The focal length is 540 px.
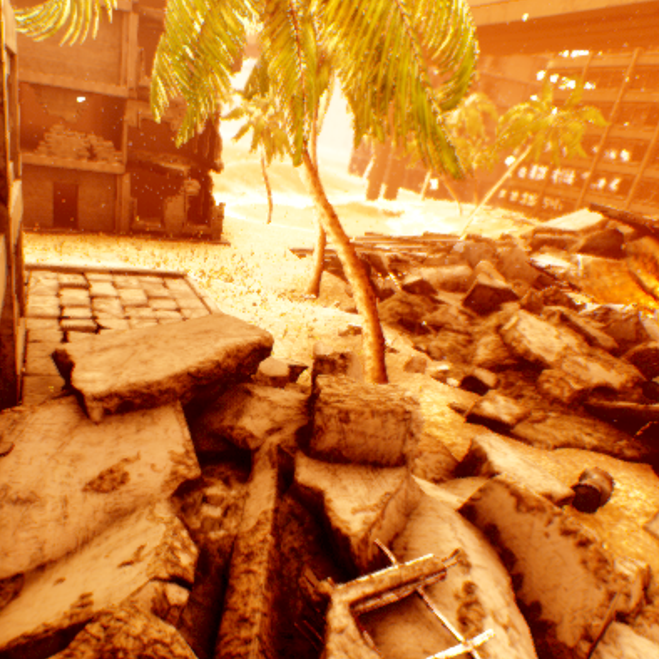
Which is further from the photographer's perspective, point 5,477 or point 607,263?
point 607,263

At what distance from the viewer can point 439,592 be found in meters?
4.84

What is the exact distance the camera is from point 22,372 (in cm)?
997

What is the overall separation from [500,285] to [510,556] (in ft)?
44.8

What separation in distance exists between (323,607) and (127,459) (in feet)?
9.77

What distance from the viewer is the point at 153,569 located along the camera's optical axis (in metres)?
3.87

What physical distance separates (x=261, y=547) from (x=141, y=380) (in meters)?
2.86

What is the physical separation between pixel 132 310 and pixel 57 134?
1245cm

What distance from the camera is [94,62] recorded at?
860 inches

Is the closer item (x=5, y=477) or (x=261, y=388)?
(x=5, y=477)

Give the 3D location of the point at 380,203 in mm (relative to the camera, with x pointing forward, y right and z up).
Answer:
(71424, 5858, 15823)

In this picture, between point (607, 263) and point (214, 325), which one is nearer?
point (214, 325)

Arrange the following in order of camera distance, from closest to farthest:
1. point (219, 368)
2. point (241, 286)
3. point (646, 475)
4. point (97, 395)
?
point (97, 395)
point (219, 368)
point (646, 475)
point (241, 286)

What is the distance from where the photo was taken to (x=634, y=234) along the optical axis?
2852 centimetres

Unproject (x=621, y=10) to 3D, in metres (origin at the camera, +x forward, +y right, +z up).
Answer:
(41.68, 19.21, 21.38)

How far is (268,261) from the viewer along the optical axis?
1021 inches

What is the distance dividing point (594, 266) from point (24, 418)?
24.6 meters

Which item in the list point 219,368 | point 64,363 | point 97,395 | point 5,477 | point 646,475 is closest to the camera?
point 5,477

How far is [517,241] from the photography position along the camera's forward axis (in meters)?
42.0

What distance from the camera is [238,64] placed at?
24531 millimetres

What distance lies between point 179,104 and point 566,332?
60.4 feet

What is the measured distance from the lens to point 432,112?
31.0 ft

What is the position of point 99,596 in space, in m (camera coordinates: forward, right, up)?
(3.79, -1.79, -2.08)
